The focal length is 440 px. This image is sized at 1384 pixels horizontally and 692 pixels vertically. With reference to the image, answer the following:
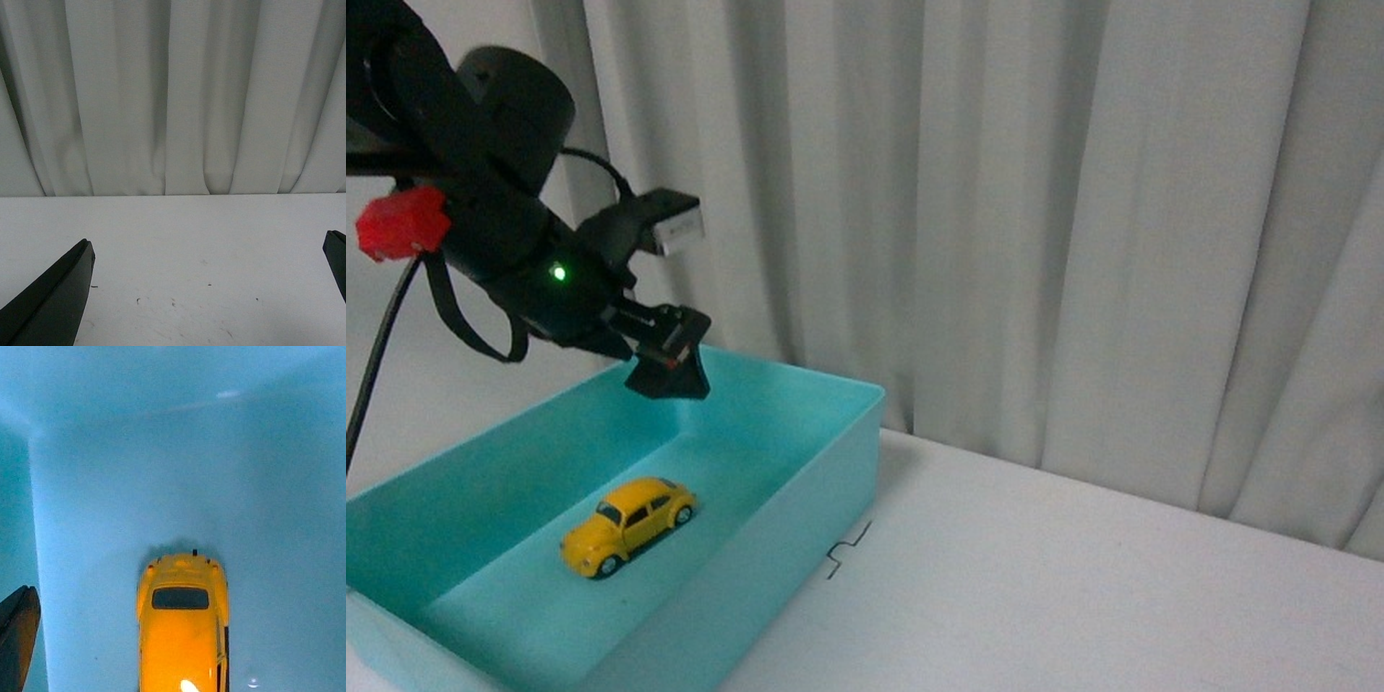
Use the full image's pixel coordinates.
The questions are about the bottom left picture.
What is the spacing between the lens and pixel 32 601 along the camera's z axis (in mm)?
100

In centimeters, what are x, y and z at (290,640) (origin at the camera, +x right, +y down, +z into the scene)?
(6.1, 6.4, 23.4)

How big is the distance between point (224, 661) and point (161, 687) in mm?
33

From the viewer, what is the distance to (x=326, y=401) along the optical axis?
244 mm

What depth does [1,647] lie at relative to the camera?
0.08 m

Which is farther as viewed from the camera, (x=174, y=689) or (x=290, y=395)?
(x=290, y=395)

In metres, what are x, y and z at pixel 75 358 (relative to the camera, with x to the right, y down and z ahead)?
(-0.041, -0.067, 0.180)

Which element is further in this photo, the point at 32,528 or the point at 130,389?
the point at 32,528

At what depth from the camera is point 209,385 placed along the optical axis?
0.749ft

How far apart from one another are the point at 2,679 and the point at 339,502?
0.20 metres

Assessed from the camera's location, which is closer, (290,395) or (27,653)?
(27,653)

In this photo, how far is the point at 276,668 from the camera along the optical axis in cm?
23.3

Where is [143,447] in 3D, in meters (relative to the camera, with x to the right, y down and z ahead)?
(-0.017, -0.040, 0.249)

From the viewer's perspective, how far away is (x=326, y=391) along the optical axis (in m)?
0.24

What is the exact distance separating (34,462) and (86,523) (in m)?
0.05

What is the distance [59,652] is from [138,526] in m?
0.08

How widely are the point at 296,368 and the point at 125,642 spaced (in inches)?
6.61

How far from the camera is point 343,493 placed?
9.43 inches

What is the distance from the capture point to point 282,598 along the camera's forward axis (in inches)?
9.29

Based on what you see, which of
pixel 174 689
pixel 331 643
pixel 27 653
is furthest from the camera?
pixel 331 643

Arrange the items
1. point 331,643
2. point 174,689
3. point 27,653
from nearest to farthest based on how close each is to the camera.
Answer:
point 27,653 → point 174,689 → point 331,643

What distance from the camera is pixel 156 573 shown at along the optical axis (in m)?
0.22
